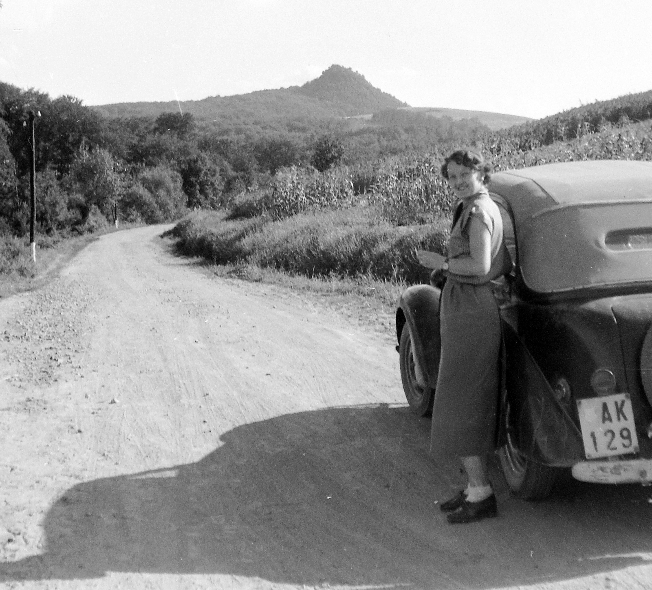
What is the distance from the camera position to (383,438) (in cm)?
545

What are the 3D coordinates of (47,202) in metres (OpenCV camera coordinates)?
(-19.29, -6.39, 53.56)

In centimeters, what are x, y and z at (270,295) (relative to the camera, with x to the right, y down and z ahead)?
(-103, 1, 1441)

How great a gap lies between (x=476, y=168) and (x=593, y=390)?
1.24 m

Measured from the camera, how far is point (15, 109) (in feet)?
209

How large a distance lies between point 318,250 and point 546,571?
15625mm

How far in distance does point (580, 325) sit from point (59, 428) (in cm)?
406

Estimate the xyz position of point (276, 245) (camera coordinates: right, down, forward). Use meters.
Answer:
(-1.39, -1.39, 21.81)

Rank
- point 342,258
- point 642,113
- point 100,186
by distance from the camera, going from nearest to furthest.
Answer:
point 342,258, point 642,113, point 100,186

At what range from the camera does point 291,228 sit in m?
23.6

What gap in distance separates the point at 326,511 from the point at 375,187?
77.2 ft

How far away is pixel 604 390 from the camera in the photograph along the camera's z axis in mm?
3586

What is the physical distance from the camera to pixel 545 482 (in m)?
4.02

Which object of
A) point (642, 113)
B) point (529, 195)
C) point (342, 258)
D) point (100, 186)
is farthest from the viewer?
point (100, 186)

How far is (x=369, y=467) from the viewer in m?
4.89

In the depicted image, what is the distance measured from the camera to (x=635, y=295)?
3840mm

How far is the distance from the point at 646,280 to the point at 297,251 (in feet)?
53.0

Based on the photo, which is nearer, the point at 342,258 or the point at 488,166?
the point at 488,166

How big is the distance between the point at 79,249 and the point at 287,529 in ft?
123

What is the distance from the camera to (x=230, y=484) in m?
4.71

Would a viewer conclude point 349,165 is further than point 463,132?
No

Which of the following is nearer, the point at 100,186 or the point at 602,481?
the point at 602,481

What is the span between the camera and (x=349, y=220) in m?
21.7
